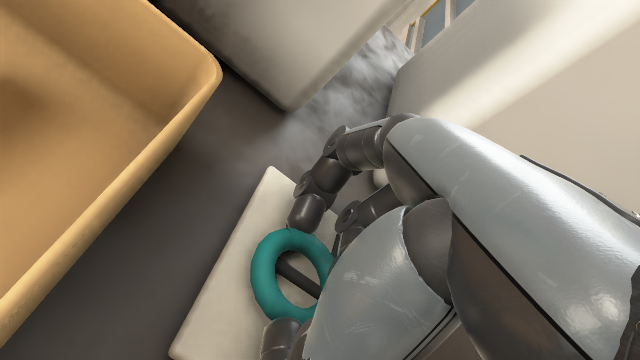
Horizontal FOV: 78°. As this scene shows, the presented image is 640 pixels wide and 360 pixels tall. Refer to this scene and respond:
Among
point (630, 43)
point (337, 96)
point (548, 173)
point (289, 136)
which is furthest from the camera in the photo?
point (337, 96)

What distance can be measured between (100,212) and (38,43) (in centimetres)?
10.4

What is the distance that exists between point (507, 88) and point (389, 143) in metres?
0.101

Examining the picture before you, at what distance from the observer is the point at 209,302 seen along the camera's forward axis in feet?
0.473

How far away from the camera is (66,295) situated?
12.2 centimetres

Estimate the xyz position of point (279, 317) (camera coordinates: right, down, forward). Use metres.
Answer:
(-0.015, 0.052, 0.151)

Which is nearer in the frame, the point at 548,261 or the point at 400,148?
the point at 548,261

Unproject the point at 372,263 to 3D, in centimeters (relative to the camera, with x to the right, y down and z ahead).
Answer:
(1.2, 1.9, 8.8)

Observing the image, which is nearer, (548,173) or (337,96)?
(548,173)

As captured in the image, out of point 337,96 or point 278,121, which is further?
point 337,96

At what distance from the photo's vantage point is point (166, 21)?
0.449 feet

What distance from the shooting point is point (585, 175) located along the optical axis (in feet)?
0.675

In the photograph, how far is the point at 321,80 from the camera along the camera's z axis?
0.688 feet

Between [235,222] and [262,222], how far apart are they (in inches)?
0.47

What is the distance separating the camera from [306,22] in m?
0.189

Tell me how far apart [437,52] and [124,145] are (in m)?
0.231

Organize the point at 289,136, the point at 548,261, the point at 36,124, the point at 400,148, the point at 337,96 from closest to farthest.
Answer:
the point at 548,261
the point at 400,148
the point at 36,124
the point at 289,136
the point at 337,96

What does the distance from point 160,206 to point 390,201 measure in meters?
0.091

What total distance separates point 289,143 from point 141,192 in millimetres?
91

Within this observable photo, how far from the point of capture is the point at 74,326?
120 millimetres

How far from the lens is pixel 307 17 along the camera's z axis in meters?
0.187

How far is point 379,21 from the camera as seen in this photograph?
183 mm

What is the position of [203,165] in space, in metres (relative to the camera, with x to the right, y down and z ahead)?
(-0.053, -0.007, 0.179)
